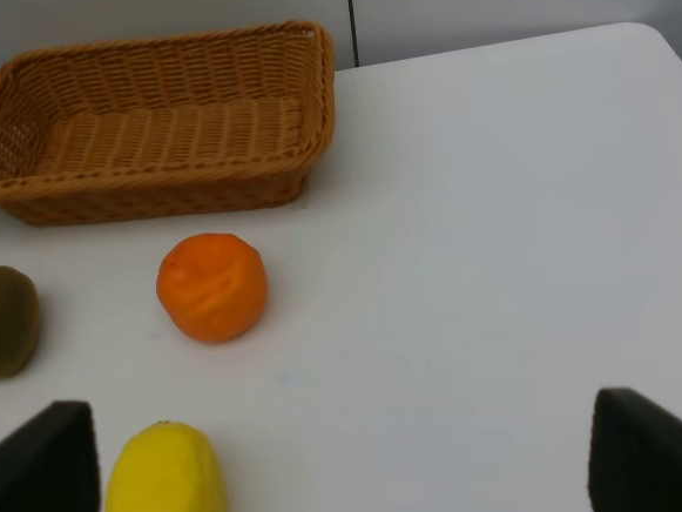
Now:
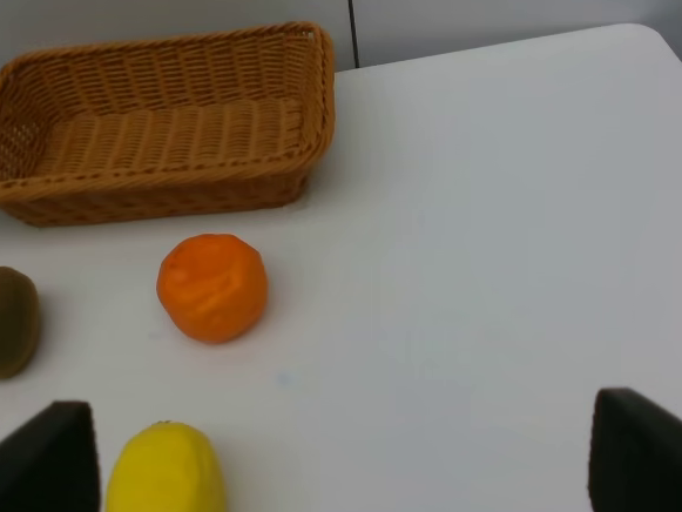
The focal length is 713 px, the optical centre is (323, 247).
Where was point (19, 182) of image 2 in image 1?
[18, 181]
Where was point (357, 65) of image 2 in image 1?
[357, 64]
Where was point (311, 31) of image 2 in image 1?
[311, 29]
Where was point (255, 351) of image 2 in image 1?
[255, 351]
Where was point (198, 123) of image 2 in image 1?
[198, 122]
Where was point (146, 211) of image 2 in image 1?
[145, 211]
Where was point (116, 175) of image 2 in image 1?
[116, 174]
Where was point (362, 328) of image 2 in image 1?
[362, 327]
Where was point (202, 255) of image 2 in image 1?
[202, 254]
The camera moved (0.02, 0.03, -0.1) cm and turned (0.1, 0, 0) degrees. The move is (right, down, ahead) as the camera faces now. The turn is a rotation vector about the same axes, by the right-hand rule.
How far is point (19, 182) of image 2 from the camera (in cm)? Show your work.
Same point in image 1: (18, 181)
Lens distortion: small
With the camera's turn undone = (18, 181) rotated by (-0.1, 0, 0) degrees = (18, 182)
Parallax in x = 18 − 19 = -1 px, too small to triangulate
Depth ≈ 52.0 cm
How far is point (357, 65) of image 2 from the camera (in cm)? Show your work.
Same point in image 1: (357, 64)
Lens distortion: small
With the camera's turn undone = (357, 64) rotated by (-0.1, 0, 0) degrees = (357, 65)
Parallax in x = 357 − 357 = 0 px, too small to triangulate
Depth ≈ 74.4 cm
